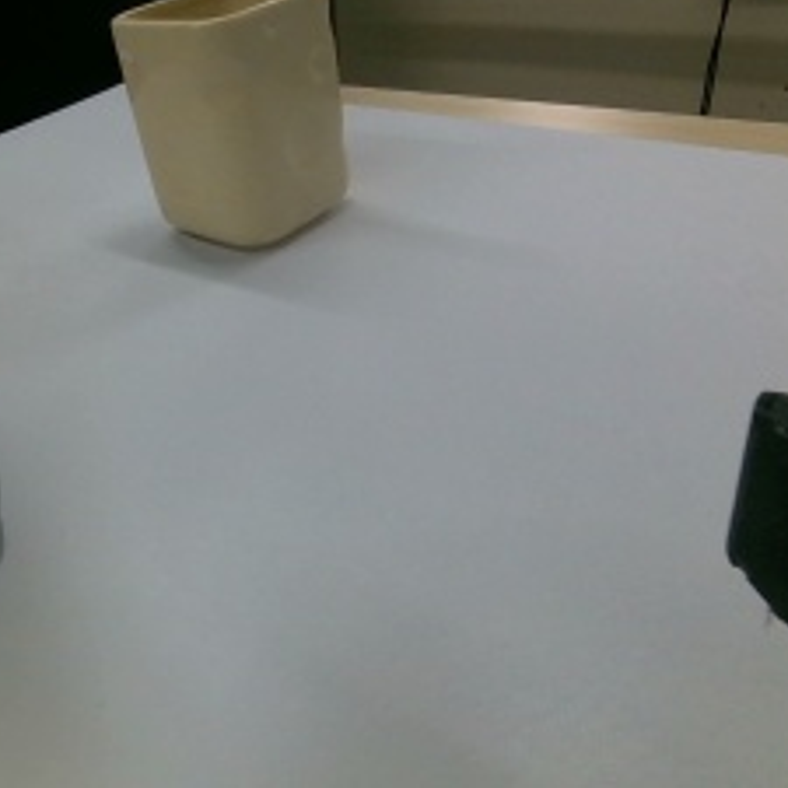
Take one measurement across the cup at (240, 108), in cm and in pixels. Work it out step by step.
Actual size: about 9.8 cm
Edge pixels: (142, 136), (338, 82)
Size in the image = sqrt((338 - 142)^2 + (136 - 82)^2) = 203 px
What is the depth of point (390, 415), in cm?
25.9
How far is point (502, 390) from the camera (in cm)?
26.0
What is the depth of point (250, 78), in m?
0.33
